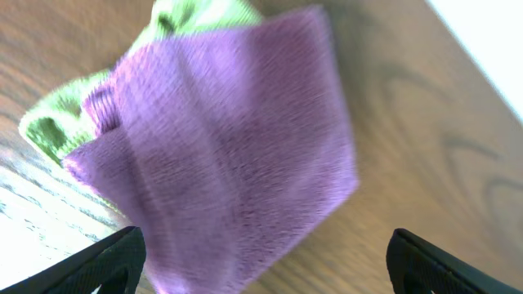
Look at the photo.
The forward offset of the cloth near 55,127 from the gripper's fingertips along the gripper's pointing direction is 0.07 m.
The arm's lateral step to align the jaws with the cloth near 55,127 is 0.12 m to the left.
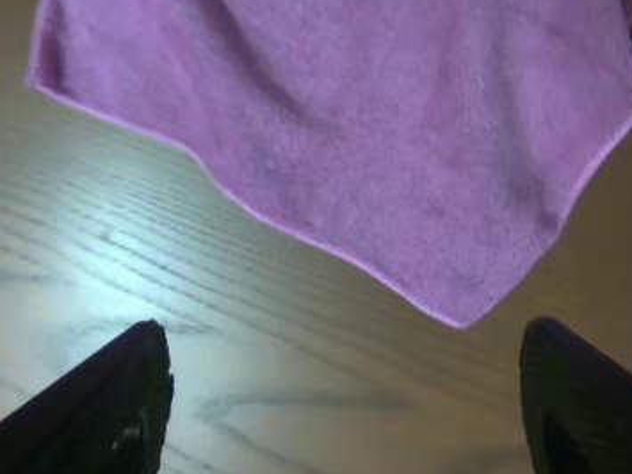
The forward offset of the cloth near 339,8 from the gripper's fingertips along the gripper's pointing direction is 0.22 m.
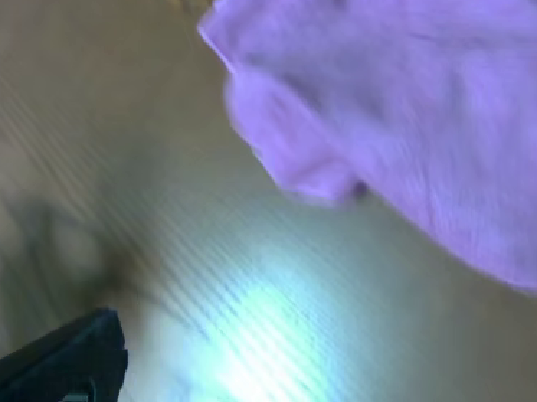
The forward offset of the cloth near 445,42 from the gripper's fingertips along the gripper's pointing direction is 0.24 m.
